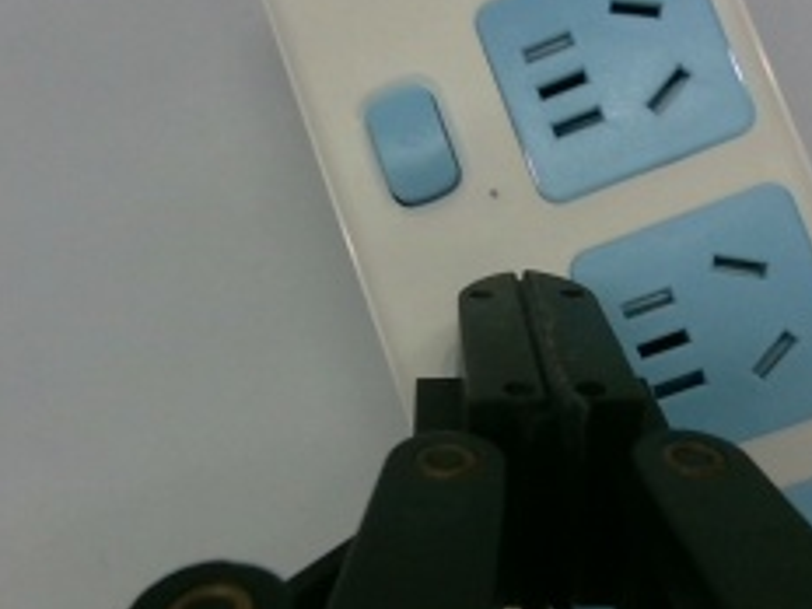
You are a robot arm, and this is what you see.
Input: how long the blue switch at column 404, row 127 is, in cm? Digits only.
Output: 1.9
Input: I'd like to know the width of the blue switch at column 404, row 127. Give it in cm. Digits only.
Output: 1.1
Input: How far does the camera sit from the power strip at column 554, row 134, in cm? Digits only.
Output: 11.6
